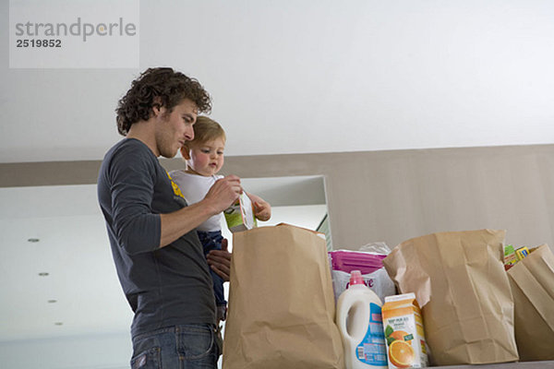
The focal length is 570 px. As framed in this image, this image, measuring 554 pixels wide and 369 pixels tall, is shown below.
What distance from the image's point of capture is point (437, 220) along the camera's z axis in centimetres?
358

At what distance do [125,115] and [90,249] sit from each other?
3747 mm

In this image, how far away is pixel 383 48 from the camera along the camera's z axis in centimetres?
264

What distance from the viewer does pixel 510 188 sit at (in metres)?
3.67

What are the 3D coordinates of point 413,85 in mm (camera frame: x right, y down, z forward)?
(701, -511, 2936)

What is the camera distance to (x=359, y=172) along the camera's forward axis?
366 centimetres

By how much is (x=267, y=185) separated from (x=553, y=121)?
5.89 feet

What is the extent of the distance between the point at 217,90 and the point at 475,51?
4.17ft

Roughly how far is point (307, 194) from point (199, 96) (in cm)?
242

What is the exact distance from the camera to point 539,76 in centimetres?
292

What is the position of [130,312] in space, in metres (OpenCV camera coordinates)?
(-1.78, 1.55, 6.92)

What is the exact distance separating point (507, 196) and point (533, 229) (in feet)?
0.84

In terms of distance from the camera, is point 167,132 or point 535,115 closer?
point 167,132

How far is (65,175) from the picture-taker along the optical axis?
11.5 ft

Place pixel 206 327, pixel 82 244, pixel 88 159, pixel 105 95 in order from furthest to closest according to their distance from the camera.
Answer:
pixel 82 244, pixel 88 159, pixel 105 95, pixel 206 327

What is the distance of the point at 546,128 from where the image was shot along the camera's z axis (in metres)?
3.52

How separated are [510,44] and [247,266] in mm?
2044

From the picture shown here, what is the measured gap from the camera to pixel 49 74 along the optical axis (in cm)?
268

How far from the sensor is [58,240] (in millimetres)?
4742

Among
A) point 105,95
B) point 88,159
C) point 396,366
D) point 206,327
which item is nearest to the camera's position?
point 396,366

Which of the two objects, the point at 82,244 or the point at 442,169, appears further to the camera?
the point at 82,244

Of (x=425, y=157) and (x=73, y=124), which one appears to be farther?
(x=425, y=157)

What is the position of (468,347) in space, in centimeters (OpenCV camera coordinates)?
(36, 31, 108)
